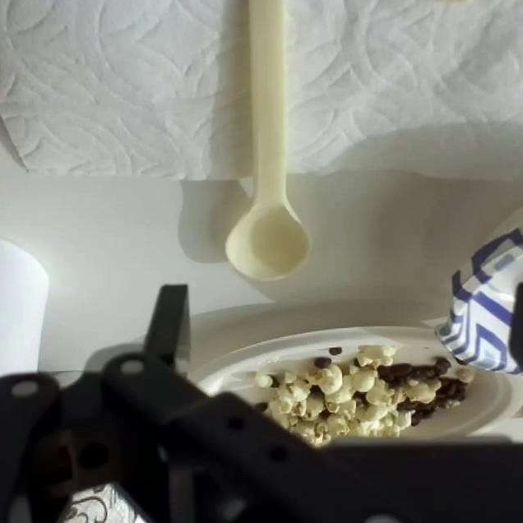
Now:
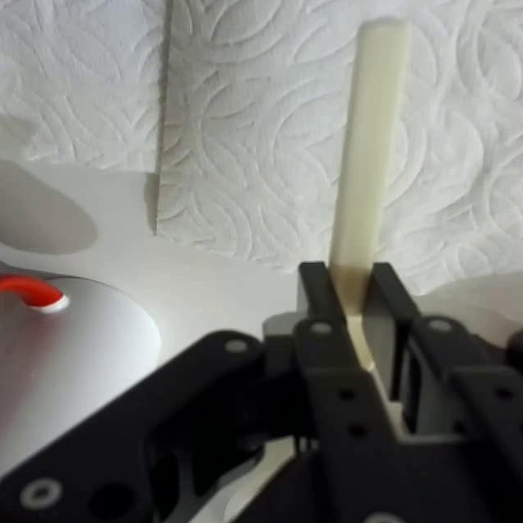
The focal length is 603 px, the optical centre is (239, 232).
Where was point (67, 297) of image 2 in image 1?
out of view
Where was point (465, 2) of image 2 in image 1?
out of view
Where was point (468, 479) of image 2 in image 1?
on the gripper
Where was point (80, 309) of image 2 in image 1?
out of view
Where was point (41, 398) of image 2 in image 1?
out of view
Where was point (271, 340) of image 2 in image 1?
on the gripper
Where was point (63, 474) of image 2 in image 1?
on the gripper
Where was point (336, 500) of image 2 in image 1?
on the gripper
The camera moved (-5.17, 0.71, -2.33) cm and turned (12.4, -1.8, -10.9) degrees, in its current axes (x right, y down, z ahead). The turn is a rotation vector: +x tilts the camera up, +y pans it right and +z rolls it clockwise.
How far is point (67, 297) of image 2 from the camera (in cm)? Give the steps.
Same point in image 1: out of view, so can't triangulate
Estimated depth ≈ 26.9 cm
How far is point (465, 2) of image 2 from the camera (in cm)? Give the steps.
Same point in image 1: out of view, so can't triangulate
Estimated depth ≈ 17.4 cm
